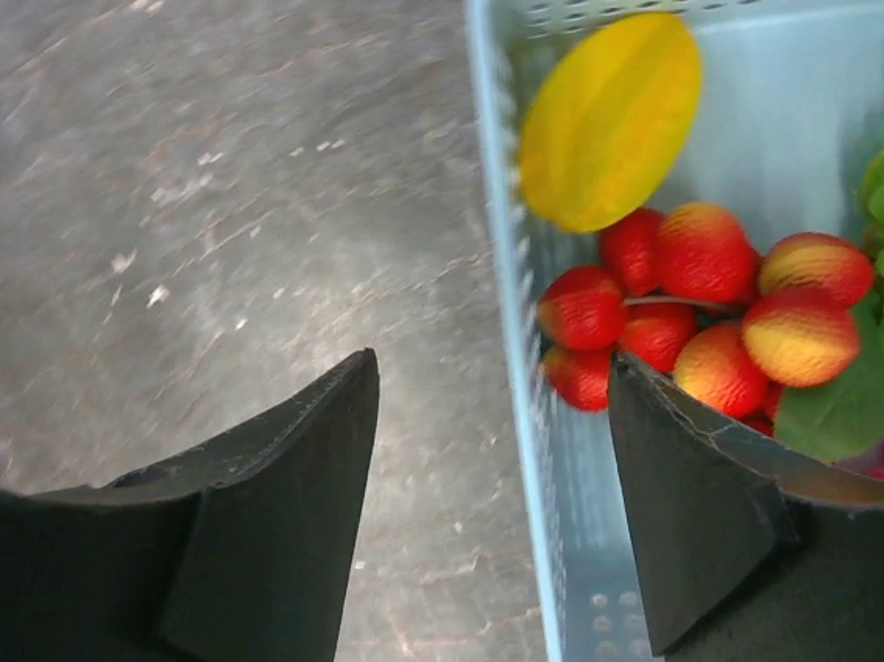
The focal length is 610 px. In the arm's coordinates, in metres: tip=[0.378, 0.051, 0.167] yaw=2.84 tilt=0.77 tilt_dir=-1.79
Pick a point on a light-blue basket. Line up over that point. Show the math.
Light-blue basket: at (822, 45)
Spot straight below the gripper: (506, 313)
Gap right in the picture ≈ 0.138 m
Gap up in the picture ≈ 0.111 m
Picture right, in the arm's axes = (cos(yaw), sin(yaw)) = (cos(2.84), sin(2.84)) = (-0.955, 0.297)
Picture up, in the arm's axes = (-sin(yaw), cos(yaw)) = (-0.297, -0.955)
Move = gap right × picture right + gap up × picture up = 0.138 × (-0.955, 0.297) + 0.111 × (-0.297, -0.955) = (-0.165, -0.065) m
Goal = tip + move = (0.378, 0.051) + (-0.165, -0.065) = (0.213, -0.014) m
Distance to move = √((-0.165)² + (-0.065)²) = 0.177 m
Lined up to begin with (within 0.02 m)? 0.177 ≥ 0.02, so no
